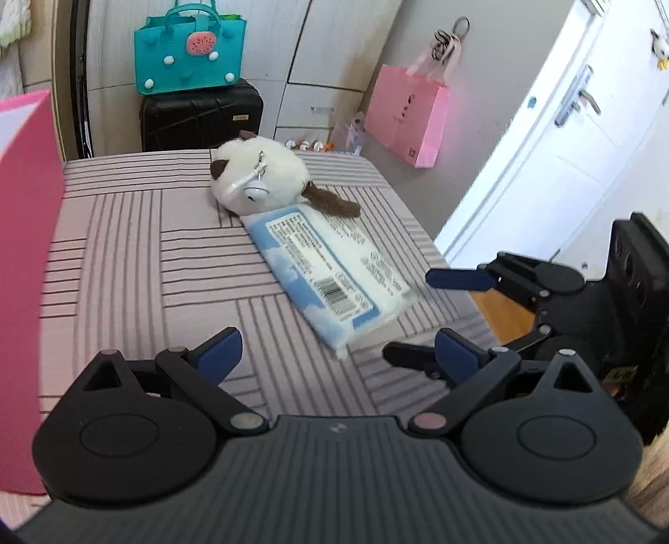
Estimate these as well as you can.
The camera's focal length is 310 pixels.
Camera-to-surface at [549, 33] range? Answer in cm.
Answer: 47 cm
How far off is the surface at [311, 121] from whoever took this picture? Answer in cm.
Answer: 117 cm
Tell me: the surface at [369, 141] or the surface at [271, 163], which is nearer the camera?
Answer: the surface at [271, 163]
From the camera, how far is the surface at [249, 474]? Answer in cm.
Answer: 4 cm
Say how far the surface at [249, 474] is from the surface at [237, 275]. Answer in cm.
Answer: 21 cm
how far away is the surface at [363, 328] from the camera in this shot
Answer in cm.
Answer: 22 cm
